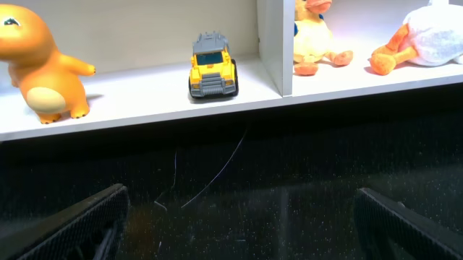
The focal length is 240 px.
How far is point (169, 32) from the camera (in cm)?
43.1
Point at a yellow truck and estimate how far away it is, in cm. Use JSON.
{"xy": [213, 80], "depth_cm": 28.4}
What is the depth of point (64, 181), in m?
0.356
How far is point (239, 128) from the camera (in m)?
0.426
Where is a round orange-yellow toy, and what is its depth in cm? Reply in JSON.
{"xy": [44, 71], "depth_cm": 27.8}
